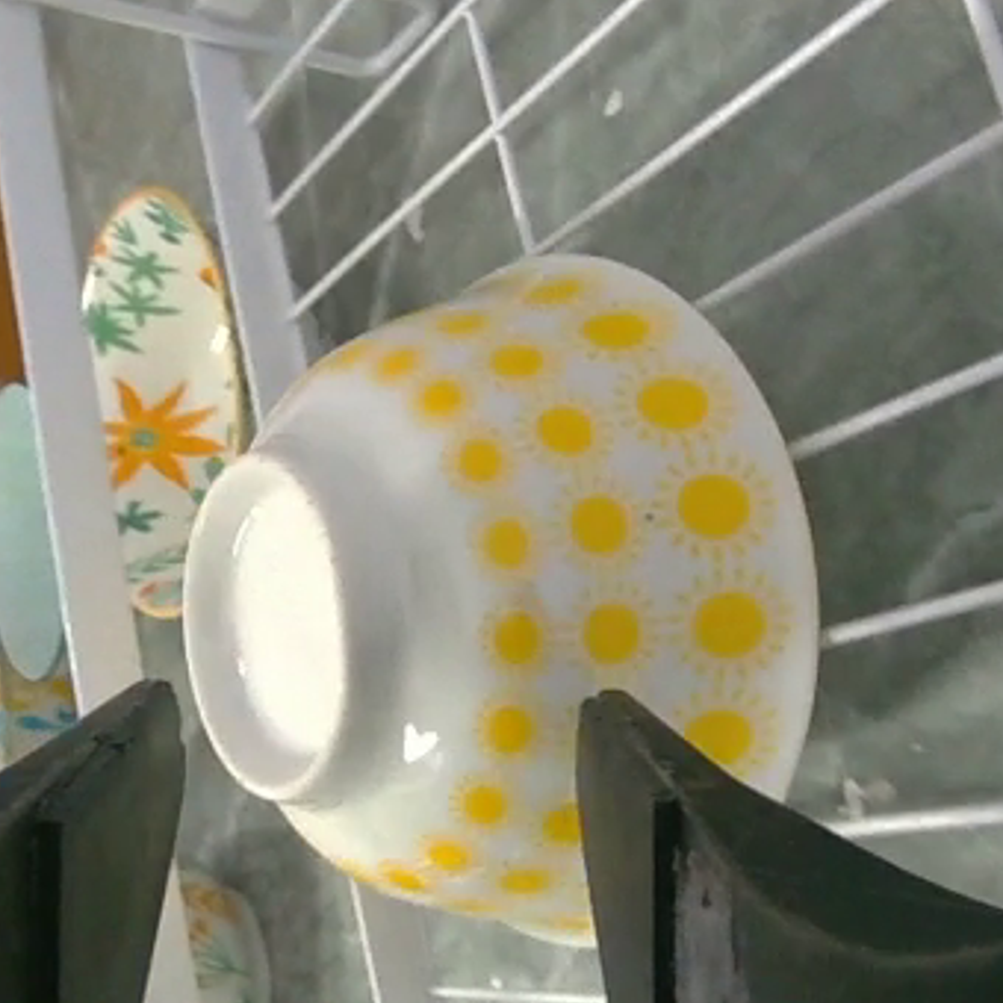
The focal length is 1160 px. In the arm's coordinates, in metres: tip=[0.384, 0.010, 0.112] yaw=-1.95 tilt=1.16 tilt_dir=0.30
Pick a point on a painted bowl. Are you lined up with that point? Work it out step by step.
Painted bowl: pixel (523, 502)
Spot straight below the gripper: (460, 689)
Error right in the image ~ 0.002 m
Error up in the image ~ 0.025 m
Image right, in the arm's axes = (cos(yaw), sin(yaw)) = (cos(-1.95), sin(-1.95)) = (-0.370, -0.929)
Image up, in the arm's axes = (-sin(yaw), cos(yaw)) = (0.929, -0.370)
Move = error right * image right + error up * image up = 0.002 * (-0.370, -0.929) + 0.025 * (0.929, -0.370) = (0.022, -0.011) m
New position = tip + move = (0.384, 0.010) + (0.022, -0.011) = (0.406, -0.001) m
Distance to move = sqrt(0.022**2 + (-0.011)**2) = 0.025 m
Lined up (within 0.02 m)? 0.025 >= 0.02, so no
